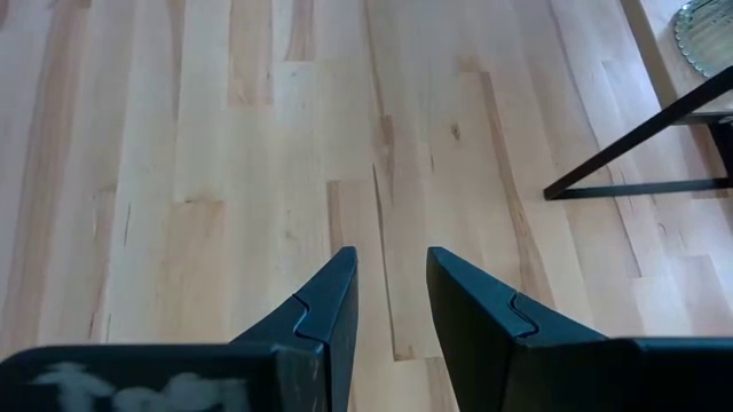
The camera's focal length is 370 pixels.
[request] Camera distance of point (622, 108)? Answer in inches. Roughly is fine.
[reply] 15 inches
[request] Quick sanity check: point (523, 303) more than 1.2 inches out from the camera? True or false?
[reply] True
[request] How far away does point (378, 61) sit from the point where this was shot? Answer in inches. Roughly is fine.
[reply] 15 inches
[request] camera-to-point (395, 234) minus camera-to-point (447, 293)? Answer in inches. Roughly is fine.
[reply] 9 inches
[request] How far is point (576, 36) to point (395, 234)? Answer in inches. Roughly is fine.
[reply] 12 inches
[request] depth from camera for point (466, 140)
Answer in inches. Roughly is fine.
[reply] 14 inches
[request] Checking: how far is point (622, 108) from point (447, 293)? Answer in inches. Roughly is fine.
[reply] 16 inches
